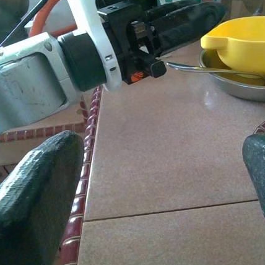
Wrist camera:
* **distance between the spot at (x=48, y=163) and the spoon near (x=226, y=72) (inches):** 10.9
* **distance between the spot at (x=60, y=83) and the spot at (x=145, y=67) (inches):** 2.6
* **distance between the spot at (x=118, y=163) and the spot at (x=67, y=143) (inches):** 6.4
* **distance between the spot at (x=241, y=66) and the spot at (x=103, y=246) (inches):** 10.1
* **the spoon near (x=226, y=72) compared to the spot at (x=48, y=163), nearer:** spot at (x=48, y=163)
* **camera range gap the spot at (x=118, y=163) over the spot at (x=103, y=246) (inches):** 2.5
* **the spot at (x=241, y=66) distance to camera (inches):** 11.8
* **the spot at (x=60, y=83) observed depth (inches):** 7.2
